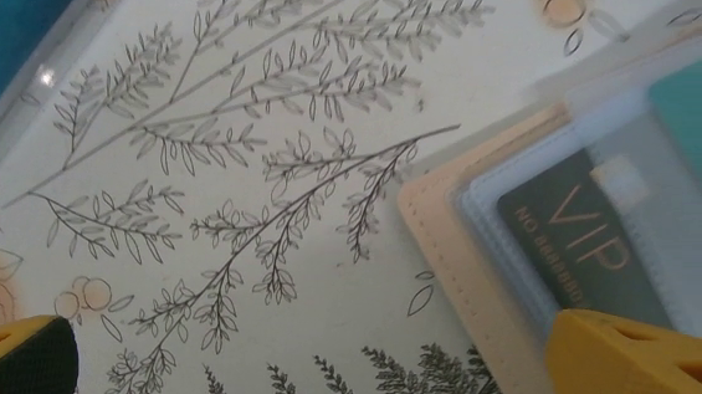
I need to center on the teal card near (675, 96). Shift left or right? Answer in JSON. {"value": "right"}
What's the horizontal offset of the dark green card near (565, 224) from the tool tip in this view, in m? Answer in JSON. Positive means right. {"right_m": 0.058}
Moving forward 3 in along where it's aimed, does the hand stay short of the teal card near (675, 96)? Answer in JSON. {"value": false}
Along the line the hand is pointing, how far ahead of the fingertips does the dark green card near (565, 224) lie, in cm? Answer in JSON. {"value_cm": 2.3}
